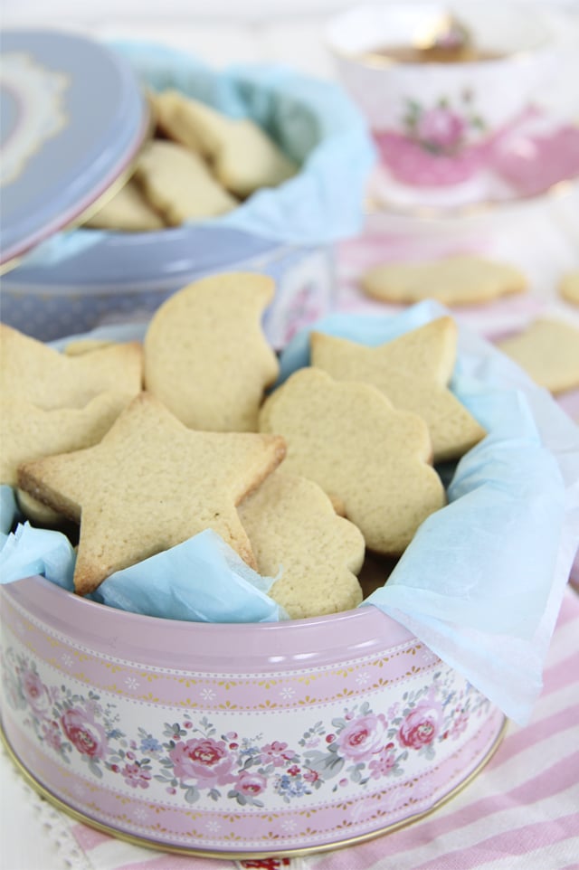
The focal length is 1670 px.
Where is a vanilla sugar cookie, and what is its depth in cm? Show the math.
Position in the image: (150, 488)
Endpoints: (22, 488), (282, 458)
Size in pixels = sqrt((282 - 22)^2 + (488 - 458)^2) = 262 px
Real size: about 7.8 cm
Depth = focal length * real size / size in pixels = 1670 * 7.8 / 262 = 49.7 cm
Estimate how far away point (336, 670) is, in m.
0.455
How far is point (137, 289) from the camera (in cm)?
64.5
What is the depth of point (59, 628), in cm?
46.7
